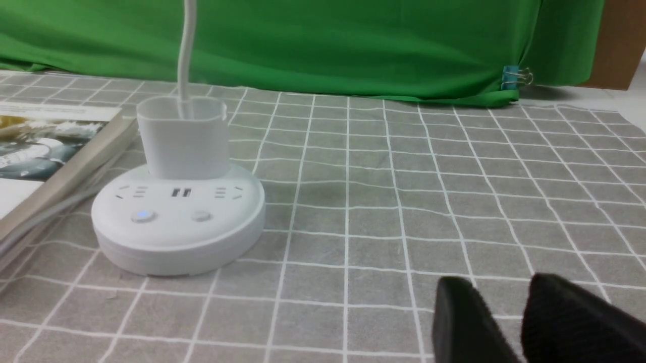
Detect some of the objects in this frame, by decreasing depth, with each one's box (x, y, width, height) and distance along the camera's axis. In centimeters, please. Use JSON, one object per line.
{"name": "brown cardboard box", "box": [581, 0, 65, 90], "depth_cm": 69.0}
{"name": "blue binder clip", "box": [501, 66, 32, 24], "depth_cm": 62.8}
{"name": "green cloth", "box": [0, 0, 603, 106], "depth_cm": 61.8}
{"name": "white round lamp base", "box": [91, 164, 174, 112], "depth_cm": 34.2}

